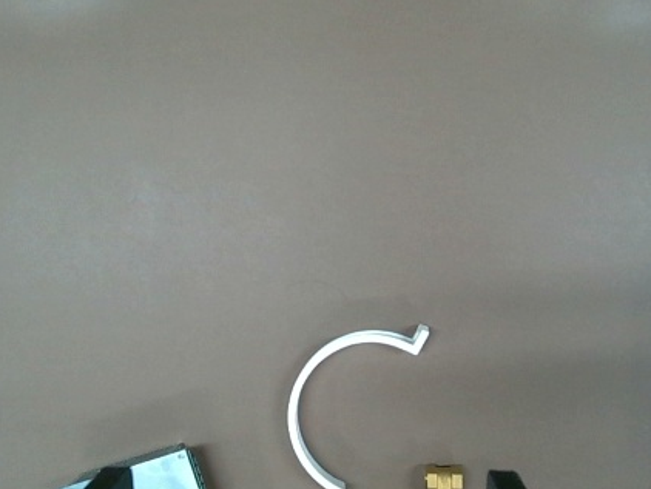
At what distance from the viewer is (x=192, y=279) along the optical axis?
0.59m

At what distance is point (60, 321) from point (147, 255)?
10.9 cm

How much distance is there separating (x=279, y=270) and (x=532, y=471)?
0.32 m

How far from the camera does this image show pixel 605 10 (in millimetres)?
582

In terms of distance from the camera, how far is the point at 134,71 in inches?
23.58

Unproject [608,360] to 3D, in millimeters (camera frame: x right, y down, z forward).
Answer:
(279, 114, 572)

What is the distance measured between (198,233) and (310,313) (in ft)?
0.45

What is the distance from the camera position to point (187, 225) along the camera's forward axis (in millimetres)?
593

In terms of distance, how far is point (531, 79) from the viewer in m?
0.58

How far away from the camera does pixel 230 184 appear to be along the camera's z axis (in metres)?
0.59

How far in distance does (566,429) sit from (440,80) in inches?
14.36

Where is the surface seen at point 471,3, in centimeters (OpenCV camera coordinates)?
(14.2, -23.4, 58.7)

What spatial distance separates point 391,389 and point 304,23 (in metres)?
0.37

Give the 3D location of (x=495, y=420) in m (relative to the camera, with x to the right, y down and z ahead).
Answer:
(0.168, 0.174, 0.575)

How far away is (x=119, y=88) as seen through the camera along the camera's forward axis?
59.9 cm

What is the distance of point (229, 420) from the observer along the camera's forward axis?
0.59 m

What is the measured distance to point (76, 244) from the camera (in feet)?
1.96

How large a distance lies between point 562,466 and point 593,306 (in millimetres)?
162
